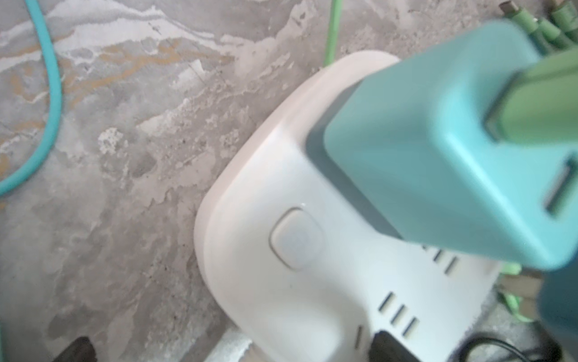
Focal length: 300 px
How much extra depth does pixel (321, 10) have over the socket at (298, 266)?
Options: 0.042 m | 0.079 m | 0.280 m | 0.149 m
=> 0.042 m
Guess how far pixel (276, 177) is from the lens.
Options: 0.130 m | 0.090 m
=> 0.090 m
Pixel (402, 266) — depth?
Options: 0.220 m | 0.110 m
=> 0.110 m
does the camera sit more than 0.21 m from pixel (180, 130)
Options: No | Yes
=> No
